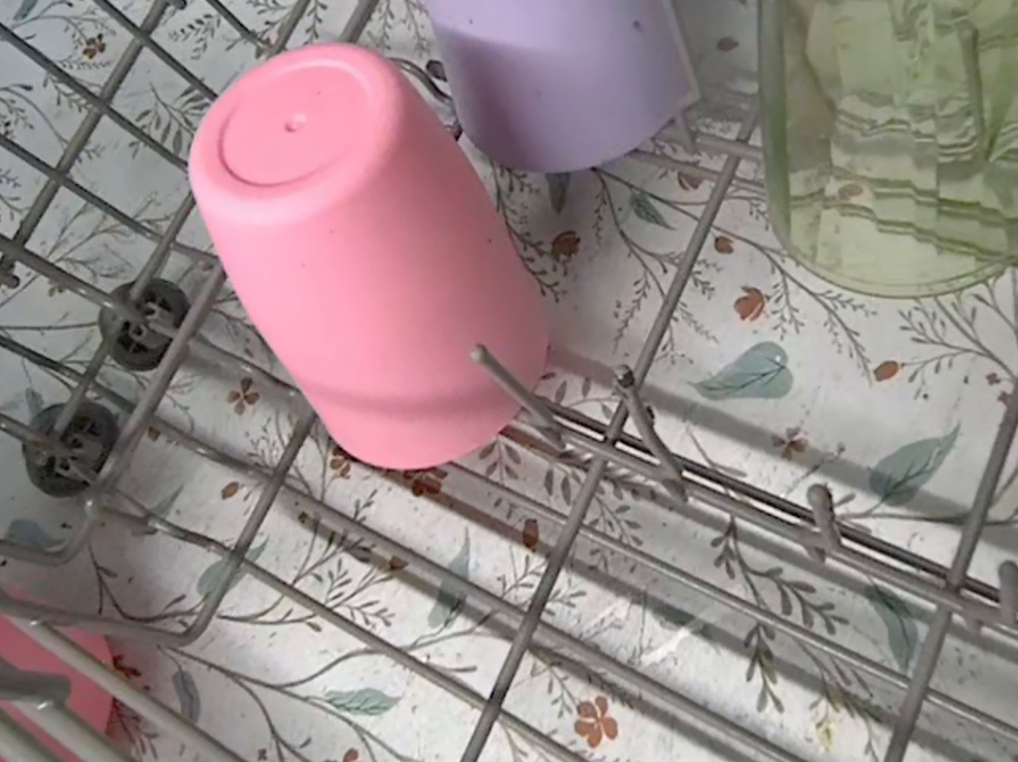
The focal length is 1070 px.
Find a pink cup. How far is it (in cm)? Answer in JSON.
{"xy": [362, 242], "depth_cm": 26.1}
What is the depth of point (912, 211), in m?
0.266
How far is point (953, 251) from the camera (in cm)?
27.8
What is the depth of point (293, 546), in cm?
38.6
